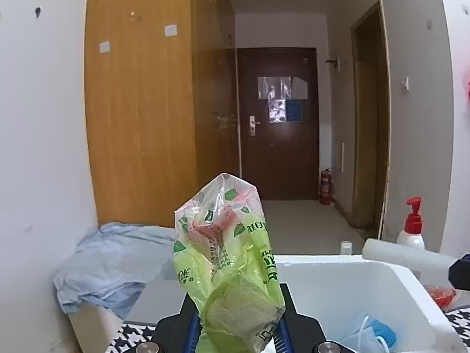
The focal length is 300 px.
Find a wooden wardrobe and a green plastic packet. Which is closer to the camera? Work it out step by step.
Wooden wardrobe: pixel (160, 97), depth: about 131.9 cm
Green plastic packet: pixel (222, 250), depth: about 11.4 cm
Depths: 11.4 < 131.9
Answer: green plastic packet
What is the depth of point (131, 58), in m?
1.26
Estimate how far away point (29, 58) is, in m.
0.87
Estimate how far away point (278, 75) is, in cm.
352.7
